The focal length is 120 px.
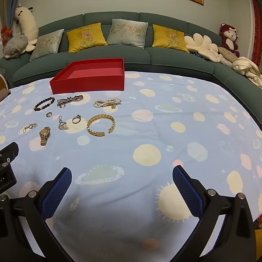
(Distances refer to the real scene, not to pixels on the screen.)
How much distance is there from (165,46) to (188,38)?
1.437 feet

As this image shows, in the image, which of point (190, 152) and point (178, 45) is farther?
point (178, 45)

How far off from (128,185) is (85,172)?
69 mm

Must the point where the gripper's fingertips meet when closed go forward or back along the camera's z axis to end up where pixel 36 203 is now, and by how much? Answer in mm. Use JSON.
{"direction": "back", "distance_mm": 78}

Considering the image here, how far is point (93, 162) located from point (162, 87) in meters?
0.334

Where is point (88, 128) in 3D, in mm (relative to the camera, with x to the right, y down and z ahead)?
(-85, -5, 239)

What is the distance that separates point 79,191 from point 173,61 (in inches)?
43.53

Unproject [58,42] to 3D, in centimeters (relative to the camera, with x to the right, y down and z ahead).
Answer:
(-80.3, -101.9, 97.2)

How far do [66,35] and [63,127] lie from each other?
4.928ft

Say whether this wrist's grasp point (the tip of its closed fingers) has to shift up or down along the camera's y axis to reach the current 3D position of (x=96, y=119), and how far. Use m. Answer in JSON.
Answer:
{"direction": "up", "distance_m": 0.062}

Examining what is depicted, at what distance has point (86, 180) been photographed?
16.5 cm

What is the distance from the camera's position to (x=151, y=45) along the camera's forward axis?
116.3cm

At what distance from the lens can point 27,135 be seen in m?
0.215

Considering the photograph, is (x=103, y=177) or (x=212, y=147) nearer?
(x=103, y=177)

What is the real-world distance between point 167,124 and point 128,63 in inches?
32.37

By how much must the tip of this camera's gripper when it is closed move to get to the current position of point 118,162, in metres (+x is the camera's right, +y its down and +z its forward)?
(-0.011, 0.014, 0.062)

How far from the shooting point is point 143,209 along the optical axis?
0.464 feet

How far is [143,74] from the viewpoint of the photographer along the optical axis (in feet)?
1.535

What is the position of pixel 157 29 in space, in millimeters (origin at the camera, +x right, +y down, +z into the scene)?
(340, -1176, 1070)

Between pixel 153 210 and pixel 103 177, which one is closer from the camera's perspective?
pixel 153 210

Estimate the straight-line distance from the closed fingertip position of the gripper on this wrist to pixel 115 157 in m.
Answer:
0.071

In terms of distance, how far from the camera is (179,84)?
0.427 metres

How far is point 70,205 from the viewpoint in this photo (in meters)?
0.133

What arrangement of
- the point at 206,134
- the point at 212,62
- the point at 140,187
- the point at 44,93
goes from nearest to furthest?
1. the point at 140,187
2. the point at 206,134
3. the point at 44,93
4. the point at 212,62

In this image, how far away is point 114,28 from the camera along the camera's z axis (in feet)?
3.378

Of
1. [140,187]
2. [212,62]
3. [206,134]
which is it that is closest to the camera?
[140,187]

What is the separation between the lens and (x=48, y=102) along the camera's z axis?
310mm
